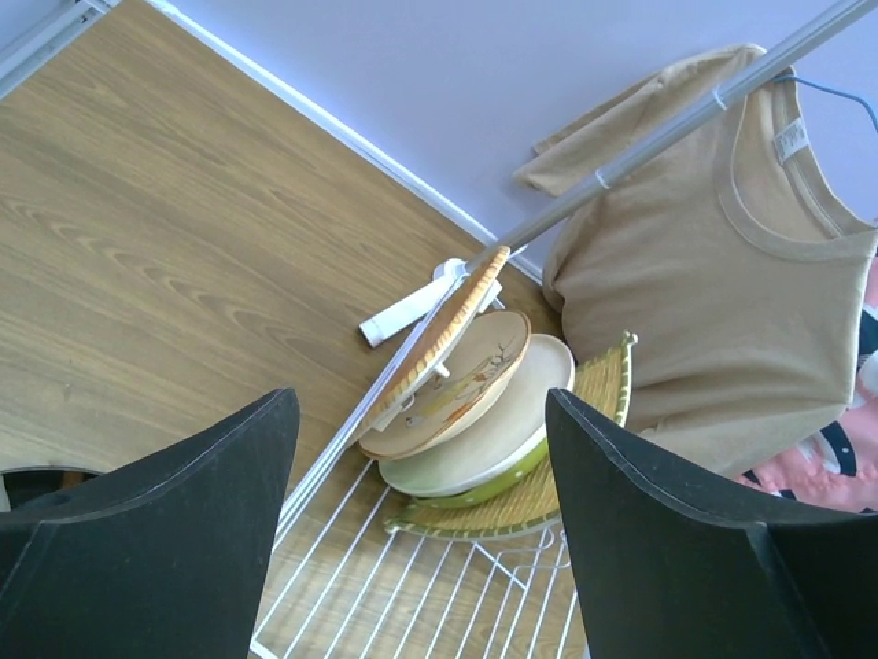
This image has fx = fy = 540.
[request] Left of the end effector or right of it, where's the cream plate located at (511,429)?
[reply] right
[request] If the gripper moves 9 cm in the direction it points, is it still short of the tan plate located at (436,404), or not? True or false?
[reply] true
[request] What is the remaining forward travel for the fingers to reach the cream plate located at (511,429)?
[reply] 0.144 m
